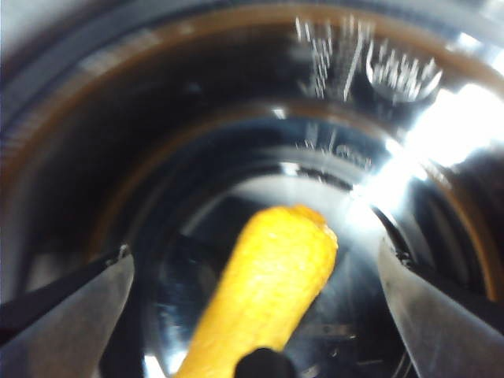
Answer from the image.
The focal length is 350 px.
The lateral offset of the corn from the gripper fingertips is 4 millimeters right.
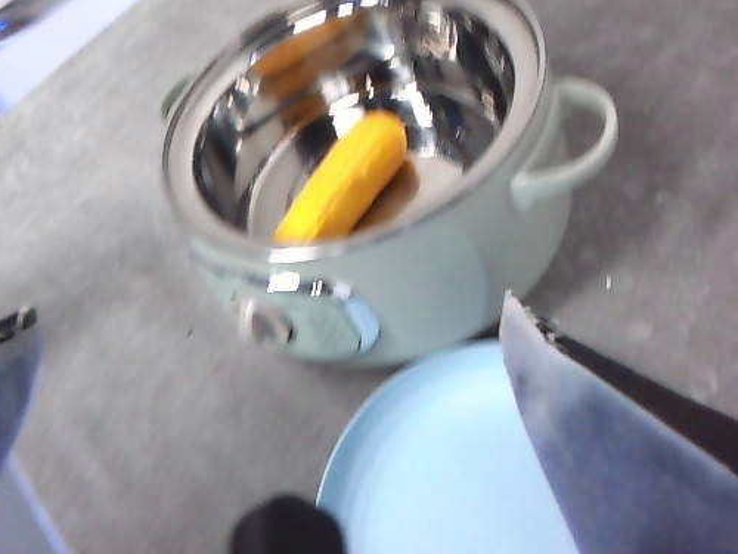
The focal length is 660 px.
The lateral offset of the corn from the gripper fingertips is 43 millimeters right.
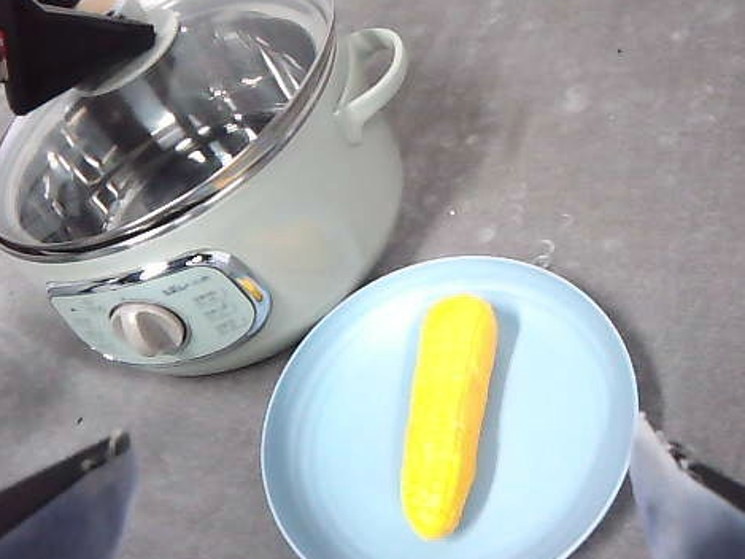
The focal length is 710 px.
The lateral offset of the lid from the gripper fingertips is 98 millimeters left.
